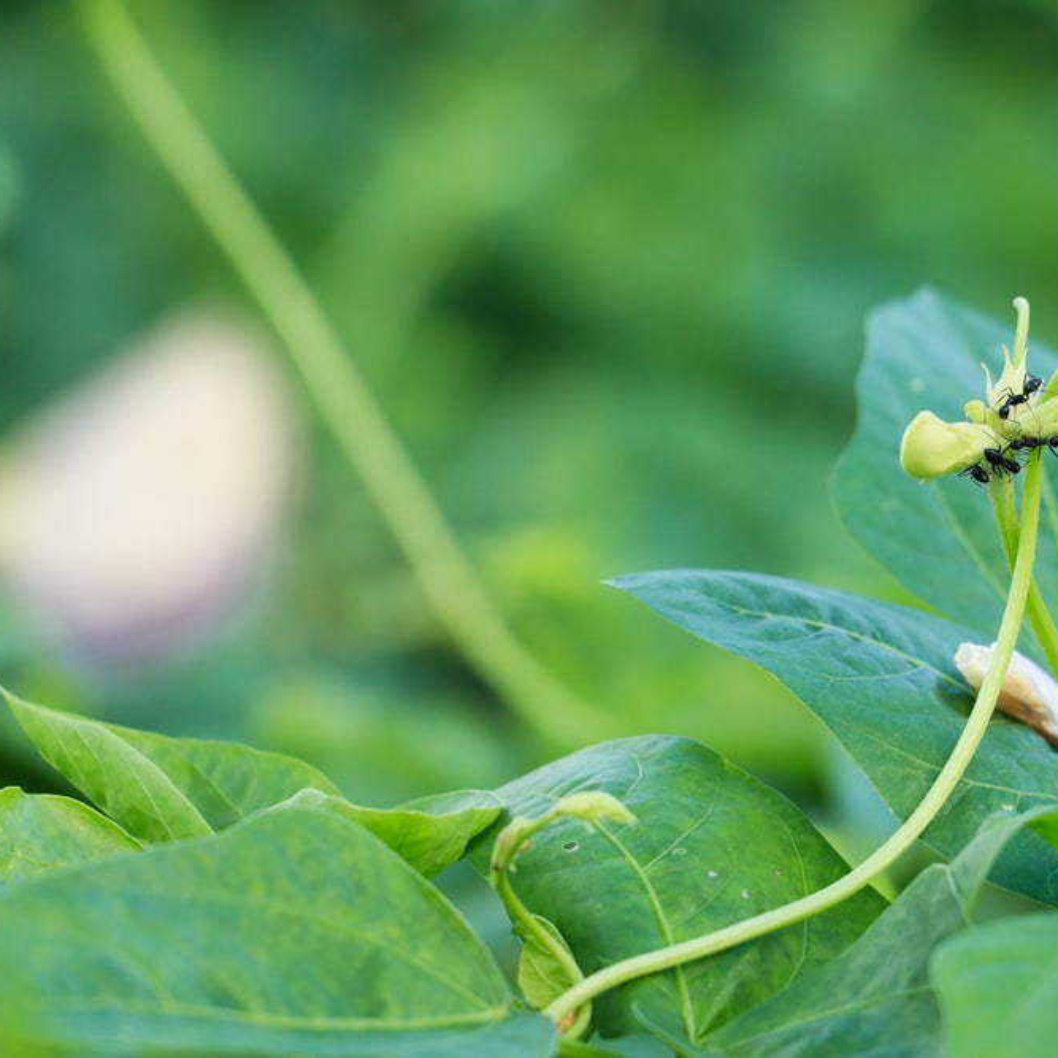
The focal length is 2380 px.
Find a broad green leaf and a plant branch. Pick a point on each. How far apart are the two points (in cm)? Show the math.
Broad green leaf: pixel (900, 713), depth ≈ 31.3 cm
Plant branch: pixel (890, 846), depth ≈ 29.2 cm
Offset in the image plane ≈ 1.5 cm
Depth offset = 31.3 - 29.2 = 2.1 cm
Straight-line distance = sqrt(offset in the image plane^2 + depth offset^2) = sqrt(1.5^2 + 2.1^2) = 2.6 cm
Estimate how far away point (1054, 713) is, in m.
0.33
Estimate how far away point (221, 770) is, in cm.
32.6
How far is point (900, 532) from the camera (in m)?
0.36
